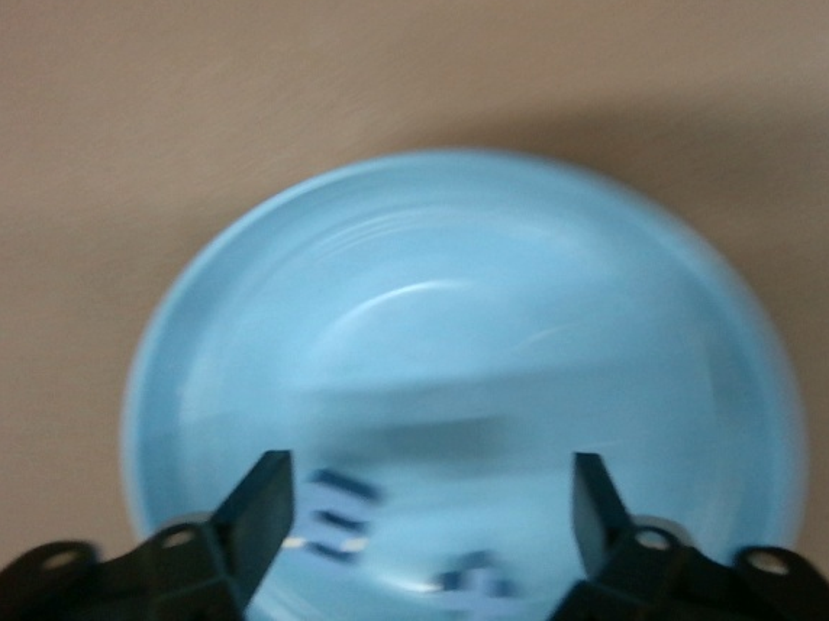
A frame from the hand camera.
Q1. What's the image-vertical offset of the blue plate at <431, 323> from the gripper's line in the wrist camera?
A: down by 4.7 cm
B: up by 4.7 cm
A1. B: up by 4.7 cm

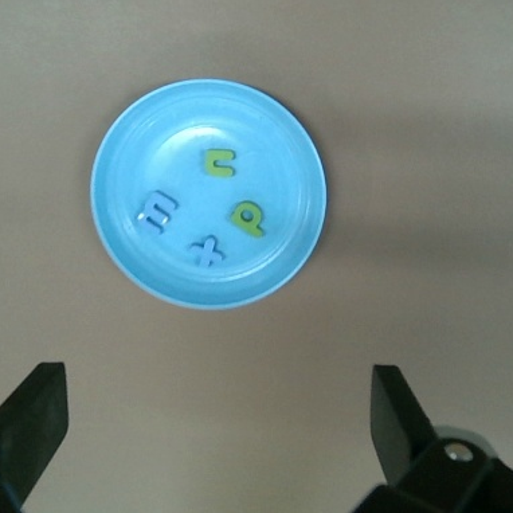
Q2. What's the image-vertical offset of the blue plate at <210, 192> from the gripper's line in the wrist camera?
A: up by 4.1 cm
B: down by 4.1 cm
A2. A: up by 4.1 cm

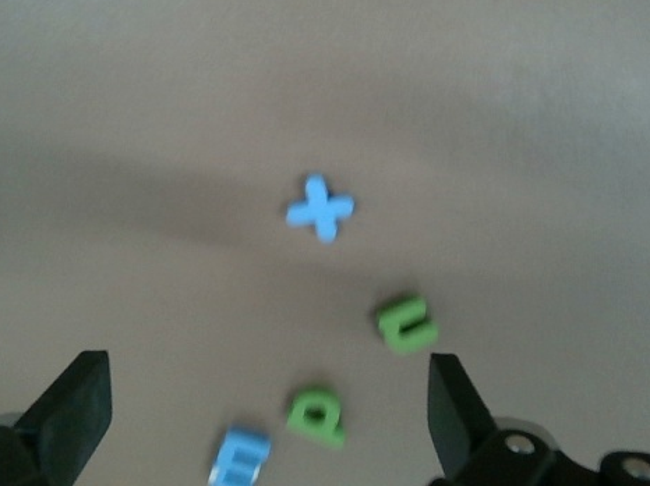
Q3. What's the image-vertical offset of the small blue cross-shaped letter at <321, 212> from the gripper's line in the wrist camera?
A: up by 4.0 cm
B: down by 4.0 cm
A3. A: up by 4.0 cm

